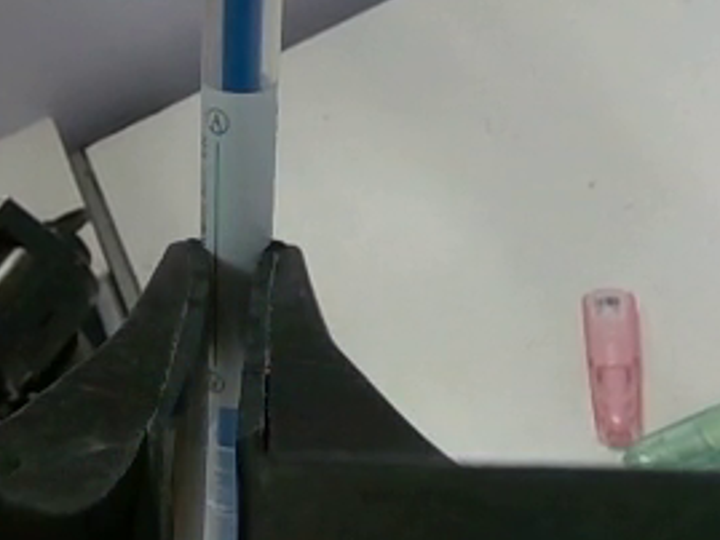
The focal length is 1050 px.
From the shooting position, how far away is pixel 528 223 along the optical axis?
0.615 metres

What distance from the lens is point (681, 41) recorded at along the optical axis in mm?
685

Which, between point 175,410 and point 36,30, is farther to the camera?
point 36,30

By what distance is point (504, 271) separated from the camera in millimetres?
595

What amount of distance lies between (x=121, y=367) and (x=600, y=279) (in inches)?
19.70

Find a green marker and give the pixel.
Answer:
(718, 429)

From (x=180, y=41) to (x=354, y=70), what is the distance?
0.493 ft

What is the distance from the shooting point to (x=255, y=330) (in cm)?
11.0

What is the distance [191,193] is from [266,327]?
60.5 centimetres

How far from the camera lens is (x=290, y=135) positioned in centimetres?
72.0

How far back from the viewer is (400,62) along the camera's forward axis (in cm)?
74.4

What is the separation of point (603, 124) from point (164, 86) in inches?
13.88

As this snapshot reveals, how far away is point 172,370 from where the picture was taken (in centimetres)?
9.8

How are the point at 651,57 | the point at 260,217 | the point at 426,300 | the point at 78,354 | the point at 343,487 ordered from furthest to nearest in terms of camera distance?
1. the point at 651,57
2. the point at 426,300
3. the point at 78,354
4. the point at 260,217
5. the point at 343,487

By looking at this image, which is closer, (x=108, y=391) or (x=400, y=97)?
(x=108, y=391)

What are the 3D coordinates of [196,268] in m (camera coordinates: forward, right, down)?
(0.131, -0.021, 0.000)

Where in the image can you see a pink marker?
[608,362]

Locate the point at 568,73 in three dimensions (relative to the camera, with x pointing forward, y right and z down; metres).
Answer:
(0.691, 0.136, -0.130)

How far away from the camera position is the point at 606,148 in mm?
640
